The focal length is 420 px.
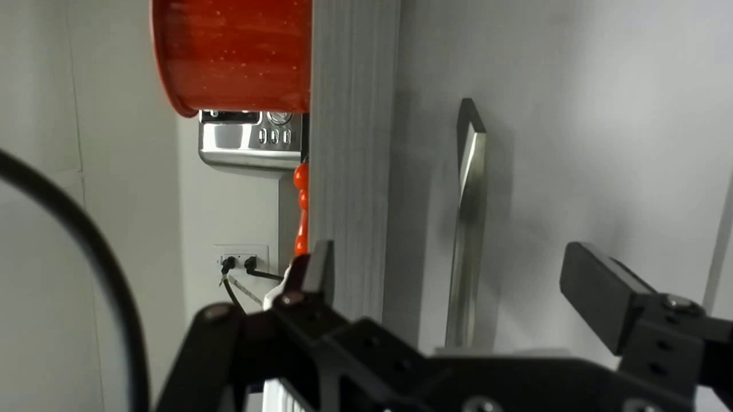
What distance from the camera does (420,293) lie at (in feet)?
0.776

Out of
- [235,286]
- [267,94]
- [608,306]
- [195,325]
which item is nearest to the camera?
[195,325]

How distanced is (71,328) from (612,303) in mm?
879

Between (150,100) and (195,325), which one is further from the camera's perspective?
(150,100)

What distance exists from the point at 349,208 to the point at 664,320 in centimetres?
12.9

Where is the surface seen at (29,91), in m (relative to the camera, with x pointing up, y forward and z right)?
(0.167, 0.610, -0.489)

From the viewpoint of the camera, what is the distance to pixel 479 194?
210mm

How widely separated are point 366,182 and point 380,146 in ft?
0.059

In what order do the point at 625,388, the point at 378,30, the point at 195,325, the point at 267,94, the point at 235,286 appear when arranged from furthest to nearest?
1. the point at 235,286
2. the point at 267,94
3. the point at 378,30
4. the point at 195,325
5. the point at 625,388

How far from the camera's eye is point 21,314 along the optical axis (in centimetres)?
63.7

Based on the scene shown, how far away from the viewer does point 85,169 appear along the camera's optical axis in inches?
29.33

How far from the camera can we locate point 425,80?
8.33 inches

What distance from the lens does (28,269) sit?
639 millimetres

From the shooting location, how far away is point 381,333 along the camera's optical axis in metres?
0.094

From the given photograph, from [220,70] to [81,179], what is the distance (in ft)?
2.180

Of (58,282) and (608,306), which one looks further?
(58,282)

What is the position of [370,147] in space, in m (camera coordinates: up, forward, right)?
(0.027, 0.195, 0.002)

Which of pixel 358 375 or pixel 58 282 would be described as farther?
pixel 58 282

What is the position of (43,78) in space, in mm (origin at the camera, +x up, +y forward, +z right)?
(192, 630, -485)

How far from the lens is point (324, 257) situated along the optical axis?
0.139 metres

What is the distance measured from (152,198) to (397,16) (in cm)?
73.6

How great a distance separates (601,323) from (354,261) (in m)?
0.108
